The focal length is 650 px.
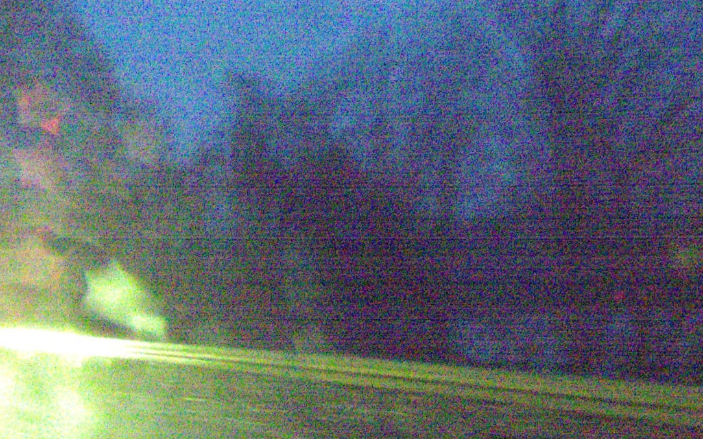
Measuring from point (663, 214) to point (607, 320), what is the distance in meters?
6.63

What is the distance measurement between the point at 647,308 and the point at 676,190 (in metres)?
4.72

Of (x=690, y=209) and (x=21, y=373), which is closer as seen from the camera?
(x=21, y=373)

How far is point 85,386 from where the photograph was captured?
10.5 meters

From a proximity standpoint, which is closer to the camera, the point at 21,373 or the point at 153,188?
the point at 21,373

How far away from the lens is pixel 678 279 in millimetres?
26061

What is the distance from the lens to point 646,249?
116ft

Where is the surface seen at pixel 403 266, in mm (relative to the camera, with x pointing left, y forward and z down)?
(-3161, 39589, 2834)

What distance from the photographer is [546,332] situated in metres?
27.9

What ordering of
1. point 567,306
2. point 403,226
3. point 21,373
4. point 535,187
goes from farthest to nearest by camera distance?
point 403,226
point 567,306
point 535,187
point 21,373

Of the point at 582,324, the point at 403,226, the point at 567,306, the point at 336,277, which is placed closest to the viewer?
the point at 582,324

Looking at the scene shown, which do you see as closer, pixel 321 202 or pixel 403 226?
pixel 403 226

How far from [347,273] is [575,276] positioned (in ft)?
52.8

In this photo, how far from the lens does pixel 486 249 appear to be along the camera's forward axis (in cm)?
3705

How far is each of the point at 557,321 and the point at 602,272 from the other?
719cm

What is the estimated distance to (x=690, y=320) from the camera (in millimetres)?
24582

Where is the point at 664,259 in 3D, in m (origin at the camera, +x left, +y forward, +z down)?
(-13.04, 27.26, 1.66)

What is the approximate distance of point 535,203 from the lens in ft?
97.6

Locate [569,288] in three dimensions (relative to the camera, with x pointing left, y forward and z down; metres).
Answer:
(-9.36, 27.90, 2.91)

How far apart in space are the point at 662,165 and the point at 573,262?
524 centimetres

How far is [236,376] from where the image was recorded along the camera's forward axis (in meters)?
9.85

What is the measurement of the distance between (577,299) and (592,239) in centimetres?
500

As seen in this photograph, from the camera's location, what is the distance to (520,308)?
2578 centimetres
